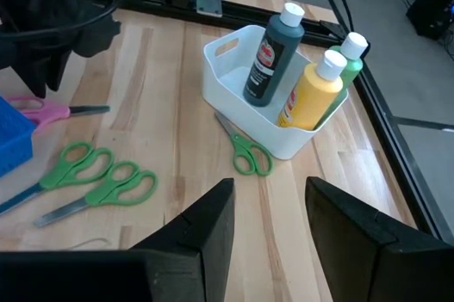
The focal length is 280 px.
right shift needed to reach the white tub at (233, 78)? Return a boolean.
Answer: false
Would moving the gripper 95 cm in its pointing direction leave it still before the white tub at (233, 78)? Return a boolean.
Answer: false
